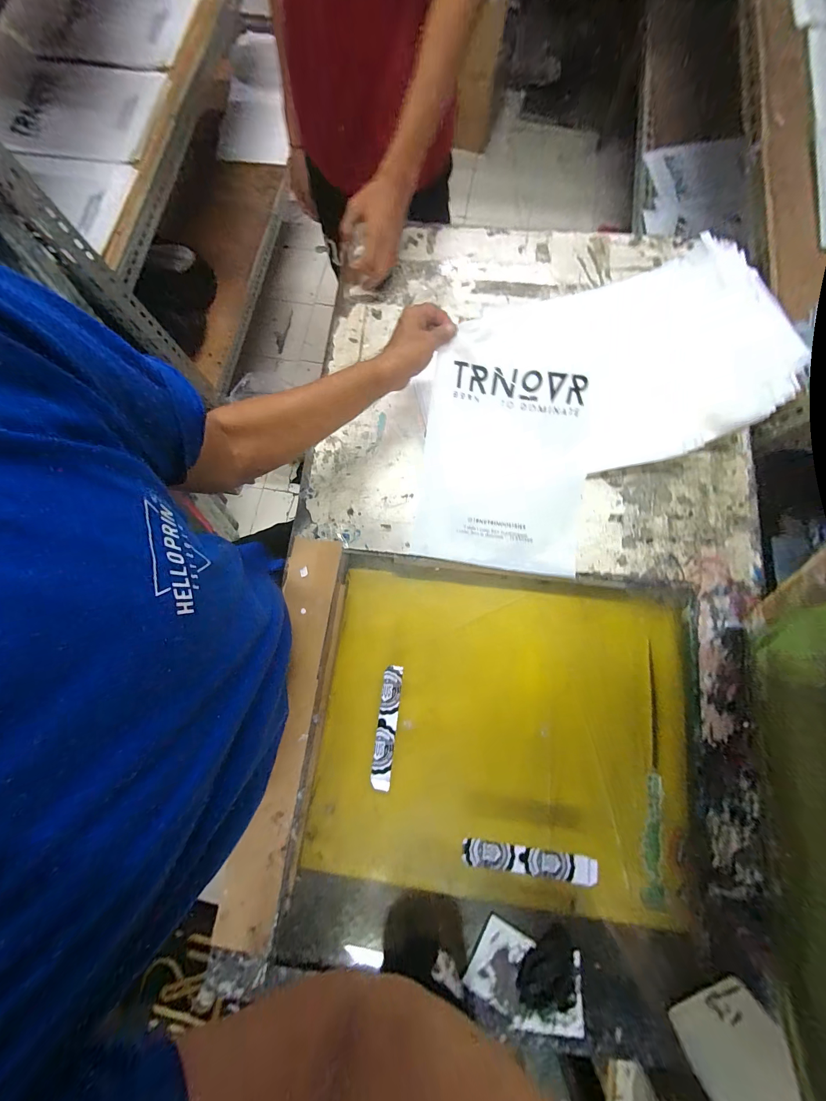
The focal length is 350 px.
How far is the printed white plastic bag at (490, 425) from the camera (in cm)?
49.9
